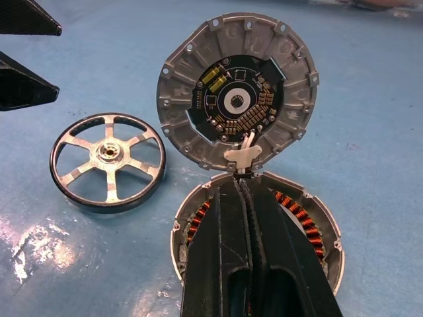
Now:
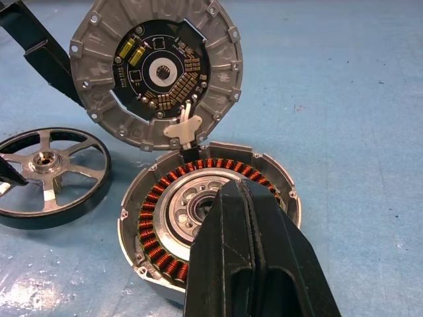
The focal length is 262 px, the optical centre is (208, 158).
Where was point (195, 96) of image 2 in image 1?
[260, 126]
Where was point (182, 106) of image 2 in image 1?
[246, 134]
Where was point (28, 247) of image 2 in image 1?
[80, 228]
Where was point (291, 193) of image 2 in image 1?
[335, 243]
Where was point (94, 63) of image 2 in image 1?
[178, 85]
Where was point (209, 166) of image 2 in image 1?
hidden
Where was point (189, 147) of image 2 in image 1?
[243, 172]
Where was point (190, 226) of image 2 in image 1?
hidden
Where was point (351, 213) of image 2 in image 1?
[388, 270]
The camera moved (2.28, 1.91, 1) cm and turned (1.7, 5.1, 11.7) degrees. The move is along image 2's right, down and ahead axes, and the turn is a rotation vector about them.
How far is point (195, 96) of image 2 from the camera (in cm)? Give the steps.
In image 1: (260, 126)
Lens distortion: small
Without the rotation = (260, 126) rotated by (-1.7, -5.1, -11.7) degrees = (230, 127)
Parallax in x = 230 − 195 = 35 px
Pixels from centre = 230 − 208 = 22 px
Depth = (focal length × move right − pixels from centre × move ahead) ÷ parallax = (262 × 2.28 − 22 × 1) ÷ 35 = (597.36 − 22) ÷ 35 = 575.36 ÷ 35 = 16.4 cm
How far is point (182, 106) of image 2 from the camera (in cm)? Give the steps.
In image 1: (246, 134)
Lens distortion: small
Without the rotation = (246, 134) rotated by (-1.7, -5.1, -11.7) degrees = (218, 137)
Parallax in x = 218 − 182 = 36 px
Pixels from centre = 218 − 208 = 10 px
Depth = (focal length × move right − pixels from centre × move ahead) ÷ parallax = (262 × 2.28 − 10 × 1) ÷ 36 = (597.36 − 10) ÷ 36 = 587.36 ÷ 36 = 16.3 cm
